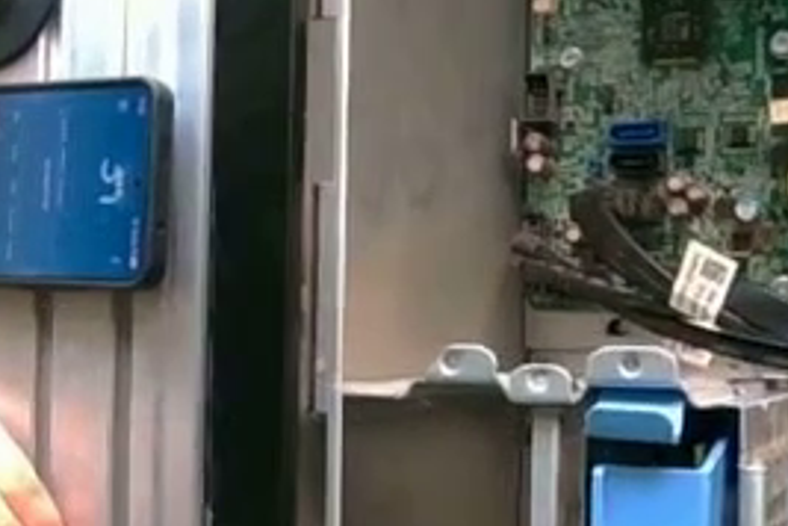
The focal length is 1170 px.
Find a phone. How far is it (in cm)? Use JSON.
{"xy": [16, 187], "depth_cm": 45.6}
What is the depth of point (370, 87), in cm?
28.6
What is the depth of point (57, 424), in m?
0.462
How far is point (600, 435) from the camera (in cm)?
21.3
